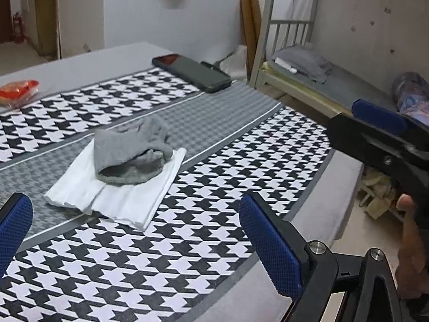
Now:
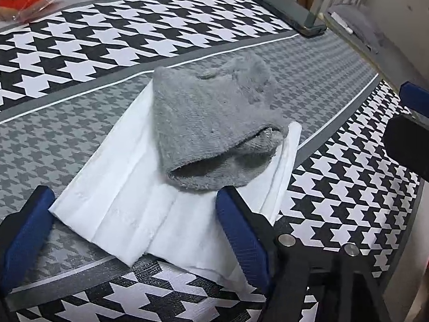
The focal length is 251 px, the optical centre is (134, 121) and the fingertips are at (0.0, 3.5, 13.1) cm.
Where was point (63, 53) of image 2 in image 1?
[44, 127]
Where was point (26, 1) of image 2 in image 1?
[17, 94]
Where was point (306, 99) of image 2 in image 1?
[198, 134]
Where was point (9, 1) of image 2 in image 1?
[5, 92]
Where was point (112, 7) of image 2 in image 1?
[72, 95]
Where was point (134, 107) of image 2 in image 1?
[85, 151]
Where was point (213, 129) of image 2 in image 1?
[119, 152]
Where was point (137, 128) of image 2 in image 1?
[86, 159]
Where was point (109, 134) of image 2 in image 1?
[72, 164]
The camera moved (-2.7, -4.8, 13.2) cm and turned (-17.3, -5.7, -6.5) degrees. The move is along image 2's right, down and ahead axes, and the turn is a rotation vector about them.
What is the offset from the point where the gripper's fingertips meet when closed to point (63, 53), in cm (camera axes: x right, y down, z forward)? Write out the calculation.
Same point in image 1: (44, 127)
Lens distortion: too large to triangulate
Estimated depth ~ 19.6 cm
Right of the camera ~ -5.9 cm
Down from the camera ~ -5.6 cm
From the fingertips = (right, down, depth) - fingertips = (-5.9, -5.6, 19.6) - (0.0, 3.5, 13.1) = (-5.9, -9.1, 6.5) cm
Is that point where the fingertips would close? no
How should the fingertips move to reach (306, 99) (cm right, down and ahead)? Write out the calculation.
Same point in image 1: (198, 134)
Lens distortion: too large to triangulate
Estimated depth ~ 17.5 cm
Right of the camera ~ 14.5 cm
Down from the camera ~ -1.9 cm
From the fingertips = (right, down, depth) - fingertips = (14.5, -1.9, 17.5) - (0.0, 3.5, 13.1) = (14.5, -5.4, 4.4) cm
Is that point where the fingertips would close? no
